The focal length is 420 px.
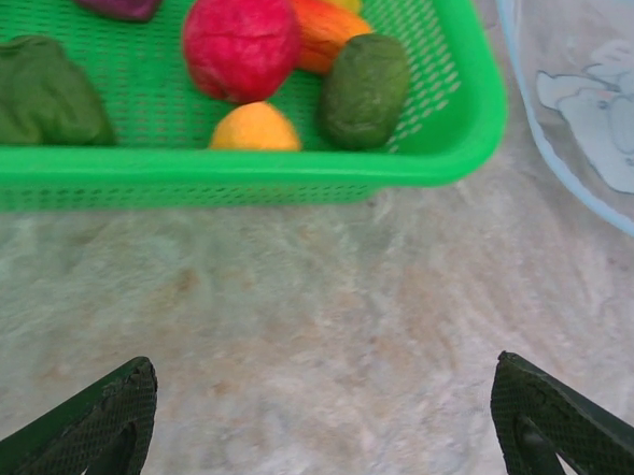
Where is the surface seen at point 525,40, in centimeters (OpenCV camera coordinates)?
(21.4, -20.2, 42.5)

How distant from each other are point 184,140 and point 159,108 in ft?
0.09

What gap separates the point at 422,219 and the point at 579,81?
270 millimetres

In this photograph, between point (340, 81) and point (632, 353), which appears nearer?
point (340, 81)

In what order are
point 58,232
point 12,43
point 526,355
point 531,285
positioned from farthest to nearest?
point 531,285, point 526,355, point 58,232, point 12,43

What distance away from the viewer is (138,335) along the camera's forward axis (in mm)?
223

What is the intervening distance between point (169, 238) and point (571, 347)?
0.28m

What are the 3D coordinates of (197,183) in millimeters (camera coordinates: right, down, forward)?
(-47, -21, 166)

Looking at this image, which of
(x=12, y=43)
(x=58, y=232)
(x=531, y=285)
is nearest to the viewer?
(x=12, y=43)

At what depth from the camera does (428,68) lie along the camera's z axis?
0.26 metres

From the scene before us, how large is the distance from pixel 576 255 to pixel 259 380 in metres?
0.26

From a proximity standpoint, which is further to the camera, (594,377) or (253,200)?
(594,377)

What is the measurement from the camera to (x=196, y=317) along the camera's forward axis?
0.769 ft

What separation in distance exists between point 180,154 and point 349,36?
0.18m

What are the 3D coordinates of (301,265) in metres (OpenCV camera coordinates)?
(-0.009, 0.018, 0.263)

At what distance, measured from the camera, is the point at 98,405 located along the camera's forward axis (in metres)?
0.07

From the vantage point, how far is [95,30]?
28.3cm

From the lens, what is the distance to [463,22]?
24.8cm

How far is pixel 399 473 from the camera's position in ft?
0.76

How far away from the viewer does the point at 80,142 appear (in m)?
0.20

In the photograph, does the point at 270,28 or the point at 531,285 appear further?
the point at 531,285

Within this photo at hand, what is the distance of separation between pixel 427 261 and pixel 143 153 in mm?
198

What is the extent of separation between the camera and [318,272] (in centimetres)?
26.4
